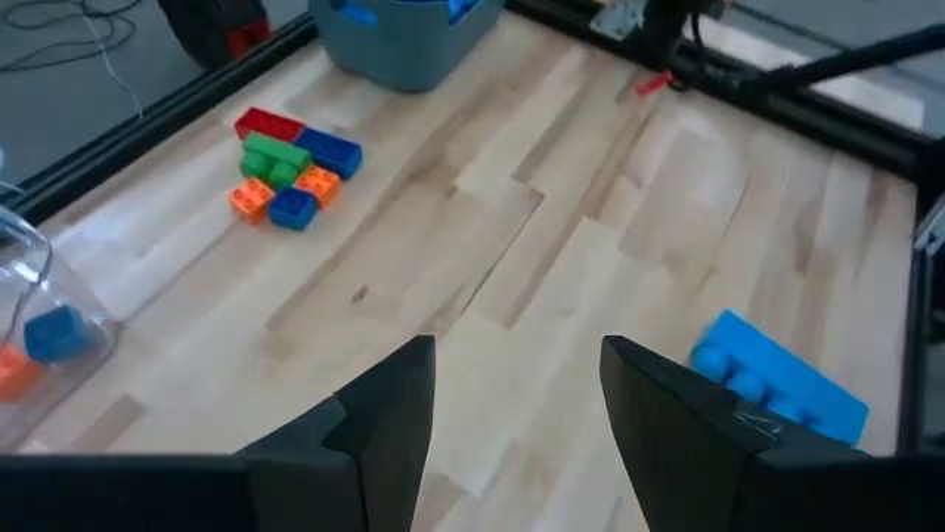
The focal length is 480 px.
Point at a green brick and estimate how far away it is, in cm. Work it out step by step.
Pixel: (260, 145)
Edges: (245, 140), (309, 162)
Size in the image = sqrt((309 - 245)^2 + (162 - 140)^2) = 68 px
Physical size ≈ 6.7 cm
Depth = focal length * physical size / size in the image = 480 * 6.7 / 68 = 47.3 cm
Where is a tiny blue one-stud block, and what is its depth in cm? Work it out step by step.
Pixel: (56, 339)
Edges: (45, 312), (65, 360)
Size in the image = sqrt((65 - 45)^2 + (360 - 312)^2) = 52 px
Physical size ≈ 3.9 cm
Depth = focal length * physical size / size in the image = 480 * 3.9 / 52 = 36.0 cm
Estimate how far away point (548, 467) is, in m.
0.35
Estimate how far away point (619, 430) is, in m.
0.10
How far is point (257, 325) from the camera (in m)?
0.39
